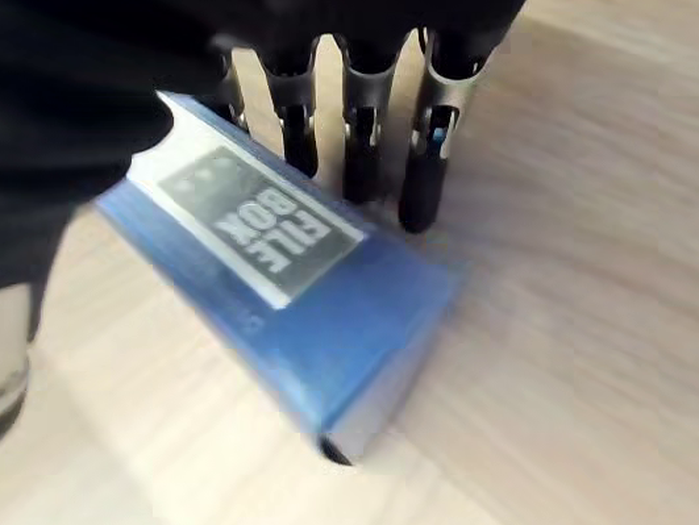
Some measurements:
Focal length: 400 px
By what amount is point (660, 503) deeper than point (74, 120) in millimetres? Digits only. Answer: 104
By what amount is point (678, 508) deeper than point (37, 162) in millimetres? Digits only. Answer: 102
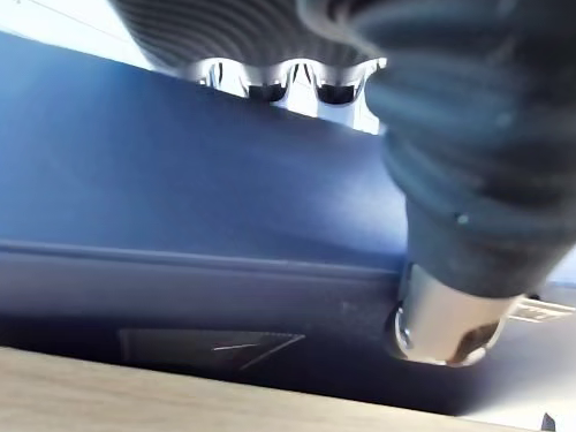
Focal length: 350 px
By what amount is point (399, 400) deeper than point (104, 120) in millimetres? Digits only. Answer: 35
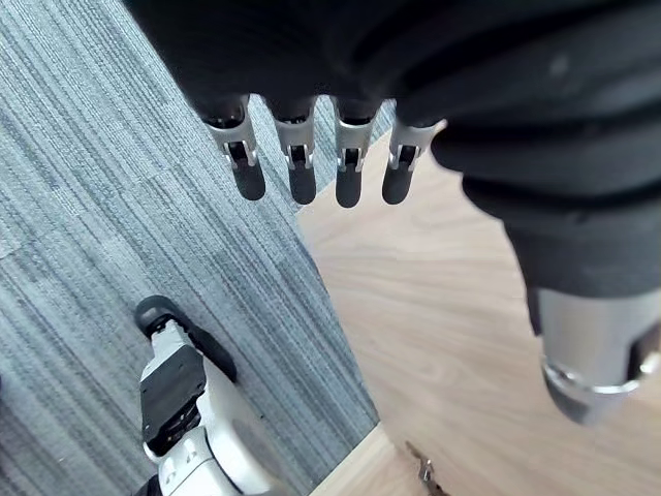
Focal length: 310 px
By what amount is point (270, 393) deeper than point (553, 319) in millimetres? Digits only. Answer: 482
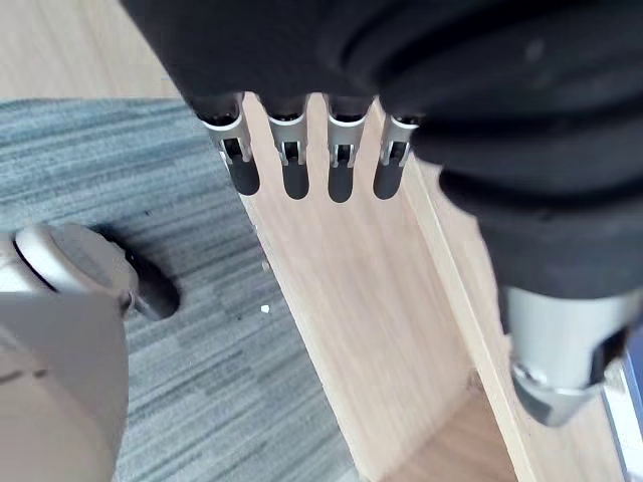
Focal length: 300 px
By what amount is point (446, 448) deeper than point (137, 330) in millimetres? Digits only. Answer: 101
